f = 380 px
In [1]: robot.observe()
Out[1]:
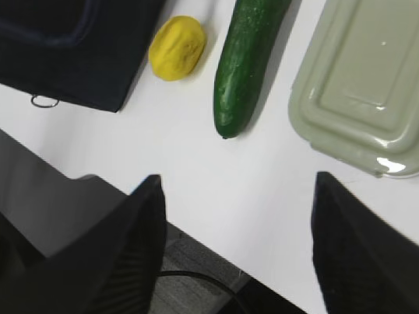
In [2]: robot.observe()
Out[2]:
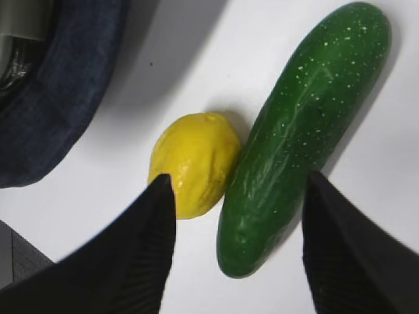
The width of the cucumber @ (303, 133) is 0.046 meters.
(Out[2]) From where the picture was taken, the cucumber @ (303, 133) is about 0.198 meters away.
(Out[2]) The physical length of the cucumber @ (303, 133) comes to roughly 0.173 meters.
